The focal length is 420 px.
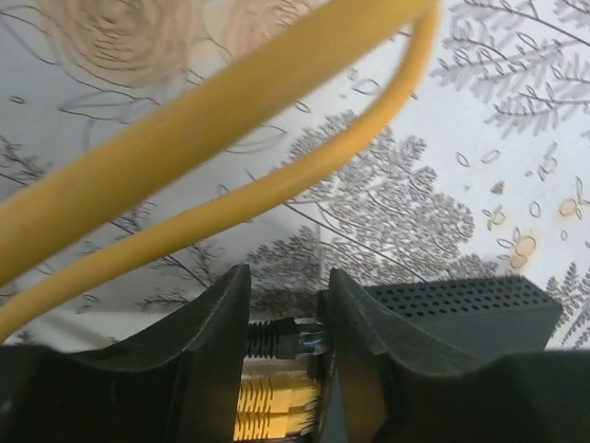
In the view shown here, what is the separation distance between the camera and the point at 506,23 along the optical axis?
135 millimetres

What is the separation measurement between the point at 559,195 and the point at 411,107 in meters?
0.09

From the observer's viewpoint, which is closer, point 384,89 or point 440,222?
point 384,89

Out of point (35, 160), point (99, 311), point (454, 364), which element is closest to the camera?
point (454, 364)

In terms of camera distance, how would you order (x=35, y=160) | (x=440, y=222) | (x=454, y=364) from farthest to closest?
(x=440, y=222) → (x=35, y=160) → (x=454, y=364)

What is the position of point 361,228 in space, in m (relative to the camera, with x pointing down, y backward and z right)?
(0.003, -0.155, 0.025)

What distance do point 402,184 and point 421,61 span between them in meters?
0.04

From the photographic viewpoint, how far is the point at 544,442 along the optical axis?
0.100ft

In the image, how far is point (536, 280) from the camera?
0.640 feet

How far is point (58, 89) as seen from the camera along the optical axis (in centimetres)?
11.0

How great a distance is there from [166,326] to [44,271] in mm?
66

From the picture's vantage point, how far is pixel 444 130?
5.77 inches

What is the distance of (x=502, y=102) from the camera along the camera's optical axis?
0.15 metres

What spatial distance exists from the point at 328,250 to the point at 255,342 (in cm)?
4.3

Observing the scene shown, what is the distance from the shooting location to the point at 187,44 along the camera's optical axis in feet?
0.37

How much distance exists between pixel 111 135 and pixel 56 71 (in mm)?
21

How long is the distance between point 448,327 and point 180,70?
0.13 metres

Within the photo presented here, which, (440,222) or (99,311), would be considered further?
(440,222)

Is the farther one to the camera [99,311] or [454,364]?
[99,311]

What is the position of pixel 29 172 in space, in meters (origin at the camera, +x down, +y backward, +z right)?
(-0.014, -0.117, -0.076)

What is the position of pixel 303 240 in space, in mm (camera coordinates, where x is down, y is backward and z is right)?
(7, -151, 3)

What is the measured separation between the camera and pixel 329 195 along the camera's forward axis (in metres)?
0.14

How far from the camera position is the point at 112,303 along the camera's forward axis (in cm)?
14.2
